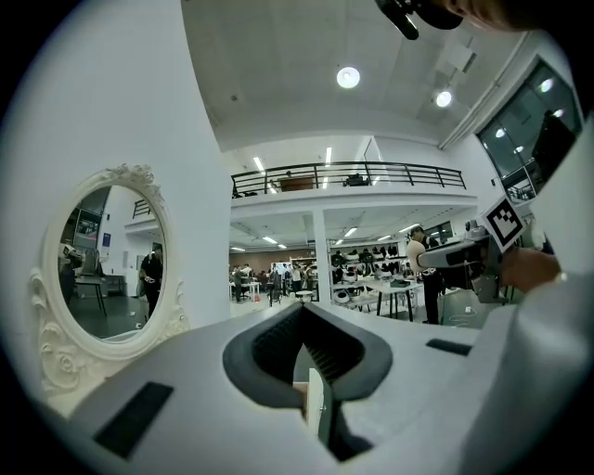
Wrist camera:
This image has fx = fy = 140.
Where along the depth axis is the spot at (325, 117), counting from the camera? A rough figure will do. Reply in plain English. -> That's 3.4 meters.
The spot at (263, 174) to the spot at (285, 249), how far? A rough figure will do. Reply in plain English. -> About 3.1 meters.
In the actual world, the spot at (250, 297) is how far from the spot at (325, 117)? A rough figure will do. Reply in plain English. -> Best guess: 6.8 meters.
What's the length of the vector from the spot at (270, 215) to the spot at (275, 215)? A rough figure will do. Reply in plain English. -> They're about 0.1 meters apart.
